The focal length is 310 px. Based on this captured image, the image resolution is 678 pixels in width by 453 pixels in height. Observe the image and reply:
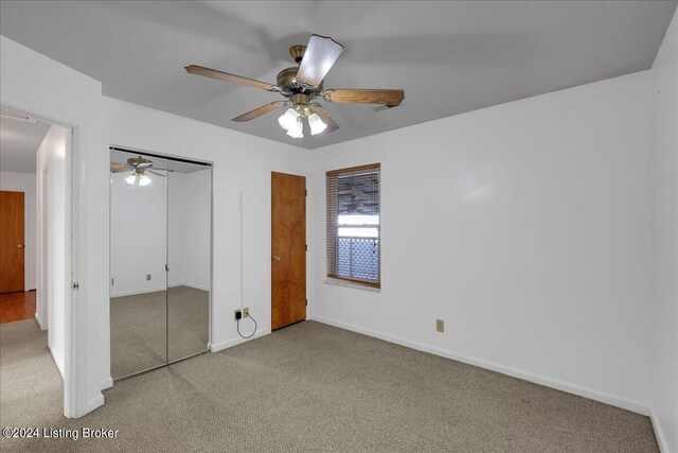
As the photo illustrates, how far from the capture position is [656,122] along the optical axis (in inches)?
82.0

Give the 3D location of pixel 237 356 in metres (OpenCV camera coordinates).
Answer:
(-1.03, 1.33, 3.17)

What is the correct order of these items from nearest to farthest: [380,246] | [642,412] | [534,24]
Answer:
[534,24], [642,412], [380,246]

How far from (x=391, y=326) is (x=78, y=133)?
335 centimetres

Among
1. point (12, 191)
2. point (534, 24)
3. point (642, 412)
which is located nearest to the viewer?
point (534, 24)

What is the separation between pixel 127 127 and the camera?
2721mm

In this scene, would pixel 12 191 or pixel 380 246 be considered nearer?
pixel 380 246

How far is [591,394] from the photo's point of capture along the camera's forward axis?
2381mm

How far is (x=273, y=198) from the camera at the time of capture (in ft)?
13.0

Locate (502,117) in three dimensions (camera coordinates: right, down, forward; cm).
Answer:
(148, -99, 280)

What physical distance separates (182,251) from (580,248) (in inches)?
141

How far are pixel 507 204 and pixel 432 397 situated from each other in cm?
176

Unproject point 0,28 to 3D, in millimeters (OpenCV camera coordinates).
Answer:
(-1869, -1094, 1716)

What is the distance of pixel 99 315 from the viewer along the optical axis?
237 cm

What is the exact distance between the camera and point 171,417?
217cm

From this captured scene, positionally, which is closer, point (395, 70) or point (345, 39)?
point (345, 39)

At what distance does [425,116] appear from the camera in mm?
3115

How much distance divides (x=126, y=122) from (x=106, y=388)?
2228 mm

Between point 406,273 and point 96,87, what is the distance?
3.20 m

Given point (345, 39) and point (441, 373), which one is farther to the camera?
point (441, 373)

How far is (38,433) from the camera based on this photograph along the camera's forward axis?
6.56ft

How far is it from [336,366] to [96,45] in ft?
9.92

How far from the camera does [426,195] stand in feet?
10.9
